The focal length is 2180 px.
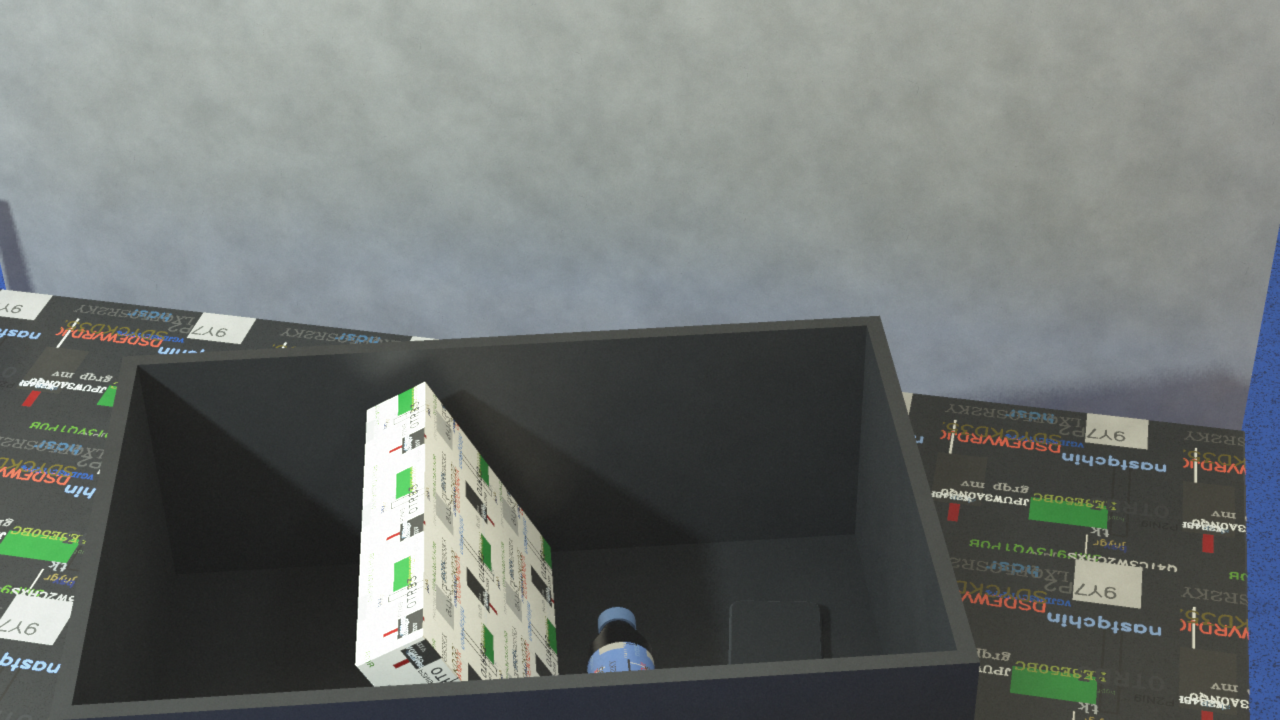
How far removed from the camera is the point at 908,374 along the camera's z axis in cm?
215.9

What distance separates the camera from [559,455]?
1787mm

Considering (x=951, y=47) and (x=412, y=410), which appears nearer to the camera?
(x=412, y=410)

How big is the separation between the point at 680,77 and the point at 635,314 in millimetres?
277

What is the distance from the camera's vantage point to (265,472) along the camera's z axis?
177.5 centimetres

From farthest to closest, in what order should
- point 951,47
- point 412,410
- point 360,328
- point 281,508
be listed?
point 360,328 > point 951,47 > point 281,508 > point 412,410

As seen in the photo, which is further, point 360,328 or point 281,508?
point 360,328

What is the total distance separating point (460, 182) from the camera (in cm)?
213.9

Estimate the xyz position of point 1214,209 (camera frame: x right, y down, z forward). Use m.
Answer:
(0.522, -0.137, 1.982)

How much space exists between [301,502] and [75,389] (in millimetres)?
370

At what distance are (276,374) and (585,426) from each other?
0.252m

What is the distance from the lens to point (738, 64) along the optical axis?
199.9 cm

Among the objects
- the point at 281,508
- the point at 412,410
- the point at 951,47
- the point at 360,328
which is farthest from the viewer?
the point at 360,328

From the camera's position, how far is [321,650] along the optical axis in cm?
175.3

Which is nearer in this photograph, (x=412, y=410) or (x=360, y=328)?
(x=412, y=410)

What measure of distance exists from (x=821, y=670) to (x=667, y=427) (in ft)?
1.319

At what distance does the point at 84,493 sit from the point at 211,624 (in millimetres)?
224

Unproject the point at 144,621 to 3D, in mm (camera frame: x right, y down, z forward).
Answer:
(-381, 201, 1674)

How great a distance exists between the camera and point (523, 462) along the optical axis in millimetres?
1788

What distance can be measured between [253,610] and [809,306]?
64.8 cm

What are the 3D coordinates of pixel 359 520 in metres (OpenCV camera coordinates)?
(-0.233, 0.133, 1.811)

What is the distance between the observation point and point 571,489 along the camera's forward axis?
5.934 feet

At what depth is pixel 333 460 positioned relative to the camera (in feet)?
5.816
